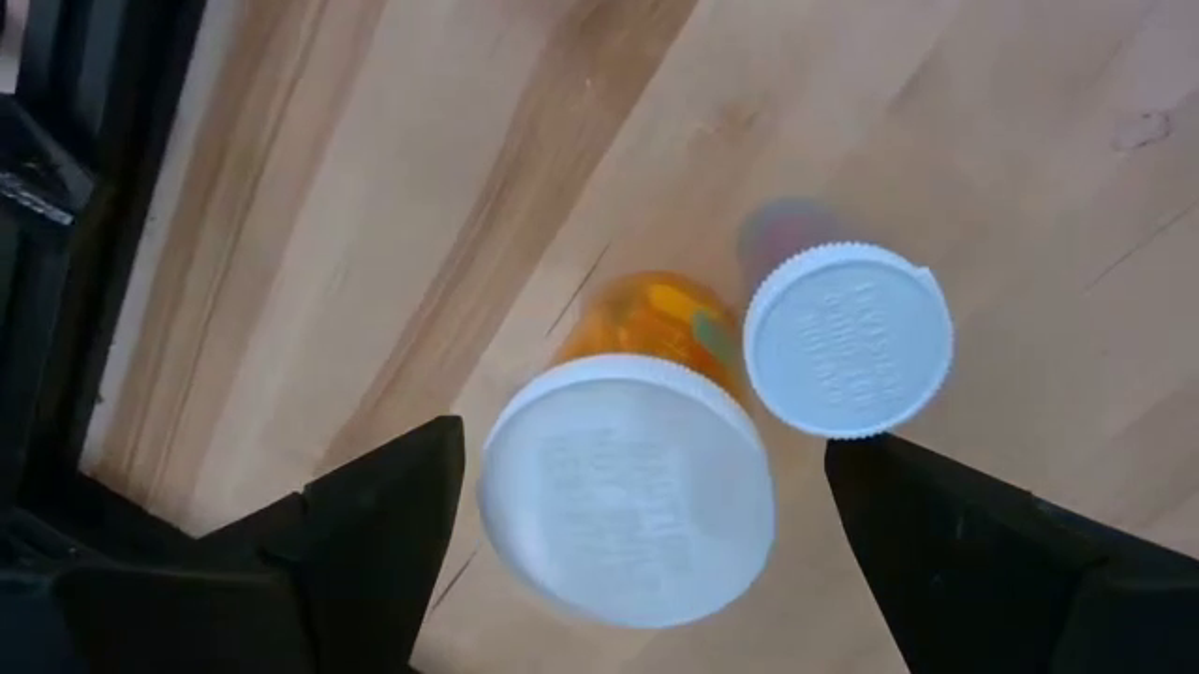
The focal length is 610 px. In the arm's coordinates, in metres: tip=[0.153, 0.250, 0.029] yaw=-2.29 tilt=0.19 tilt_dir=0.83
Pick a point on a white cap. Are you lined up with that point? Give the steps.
White cap: at (628, 491)
Going straight down, the gripper lands at: (659, 447)
Gap right in the image ~ -0.003 m
Gap up in the image ~ 0.001 m
Image right, in the arm's axes = (cos(yaw), sin(yaw)) = (cos(-2.29), sin(-2.29)) = (-0.659, -0.752)
Image up, in the arm's axes = (-sin(yaw), cos(yaw)) = (0.752, -0.659)
Move = gap right * image right + gap up * image up = -0.003 * (-0.659, -0.752) + 0.001 * (0.752, -0.659) = (0.003, 0.002) m
Target = tip + move = (0.153, 0.250) + (0.003, 0.002) = (0.156, 0.252) m
Distance to move = sqrt(0.003**2 + 0.002**2) = 0.004 m
Lined up (within 0.02 m)? 0.004 < 0.02, so yes
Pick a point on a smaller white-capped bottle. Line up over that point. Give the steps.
Smaller white-capped bottle: at (847, 341)
Going straight down, the gripper lands at: (659, 447)
Gap right in the image ~ 0.025 m
Gap up in the image ~ 0.030 m
Image right, in the arm's axes = (cos(yaw), sin(yaw)) = (cos(-2.29), sin(-2.29)) = (-0.659, -0.752)
Image up, in the arm's axes = (-sin(yaw), cos(yaw)) = (0.752, -0.659)
Move = gap right * image right + gap up * image up = 0.025 * (-0.659, -0.752) + 0.030 * (0.752, -0.659) = (0.006, -0.039) m
Target = tip + move = (0.153, 0.250) + (0.006, -0.039) = (0.159, 0.211) m
Distance to move = sqrt(0.006**2 + (-0.039)**2) = 0.039 m
Lined up before moving (within 0.02 m)? 0.039 >= 0.02, so no
